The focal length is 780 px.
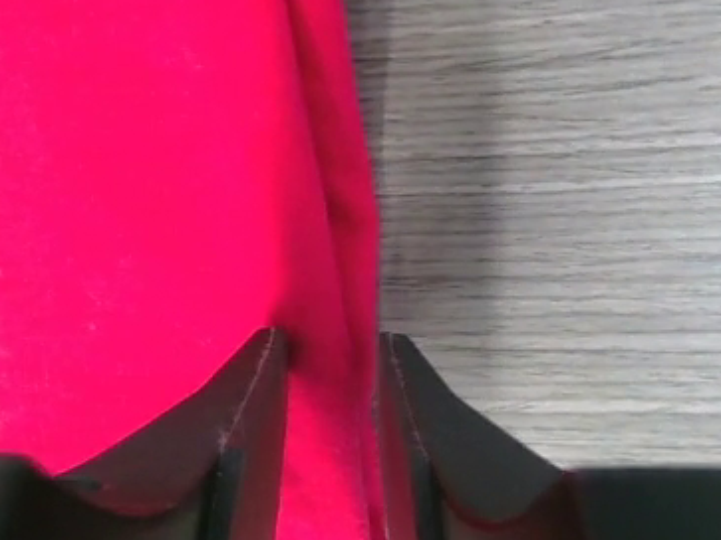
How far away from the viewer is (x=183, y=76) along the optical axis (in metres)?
0.140

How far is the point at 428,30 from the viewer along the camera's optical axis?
13.7cm

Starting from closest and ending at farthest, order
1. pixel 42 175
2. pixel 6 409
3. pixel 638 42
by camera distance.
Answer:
pixel 638 42 → pixel 42 175 → pixel 6 409

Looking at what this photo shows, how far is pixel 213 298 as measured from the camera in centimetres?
15.2

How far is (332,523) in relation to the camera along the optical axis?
0.161m

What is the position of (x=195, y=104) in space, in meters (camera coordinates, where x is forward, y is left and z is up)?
(0.141, 0.030, 0.030)

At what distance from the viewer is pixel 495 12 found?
0.133m

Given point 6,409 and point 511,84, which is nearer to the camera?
point 511,84

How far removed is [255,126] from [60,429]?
0.279 feet

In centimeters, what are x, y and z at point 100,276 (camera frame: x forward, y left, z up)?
(15.7, 5.3, -0.1)

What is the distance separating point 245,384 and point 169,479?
0.035 metres

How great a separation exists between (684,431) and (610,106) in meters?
0.065

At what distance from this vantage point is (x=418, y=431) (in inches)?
3.79

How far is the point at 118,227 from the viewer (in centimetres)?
15.3

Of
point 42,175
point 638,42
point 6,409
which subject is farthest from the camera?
point 6,409

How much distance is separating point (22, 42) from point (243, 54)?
46 millimetres

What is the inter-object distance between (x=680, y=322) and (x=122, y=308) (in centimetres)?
10.9

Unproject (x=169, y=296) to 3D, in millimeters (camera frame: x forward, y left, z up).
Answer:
(155, 38, -5)

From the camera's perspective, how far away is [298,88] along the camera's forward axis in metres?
0.136

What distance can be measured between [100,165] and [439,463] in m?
0.097

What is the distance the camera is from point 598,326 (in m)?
0.148

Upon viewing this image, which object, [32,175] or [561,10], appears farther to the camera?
[32,175]

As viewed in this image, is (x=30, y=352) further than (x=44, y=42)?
Yes
